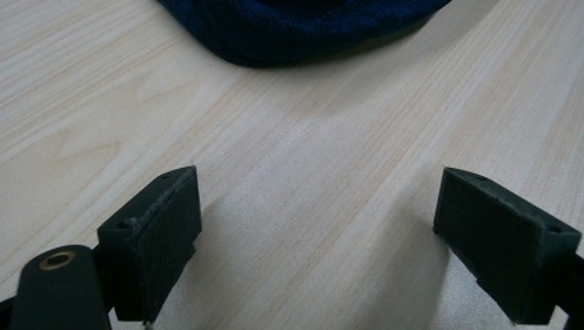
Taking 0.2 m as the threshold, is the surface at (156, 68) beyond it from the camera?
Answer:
no
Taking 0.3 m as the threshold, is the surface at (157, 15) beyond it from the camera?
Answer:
no
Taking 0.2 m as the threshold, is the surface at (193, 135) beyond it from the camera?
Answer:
no
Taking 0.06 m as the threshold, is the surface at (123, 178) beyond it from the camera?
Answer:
yes
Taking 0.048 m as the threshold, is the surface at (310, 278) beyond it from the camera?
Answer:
yes
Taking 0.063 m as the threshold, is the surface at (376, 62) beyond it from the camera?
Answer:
yes
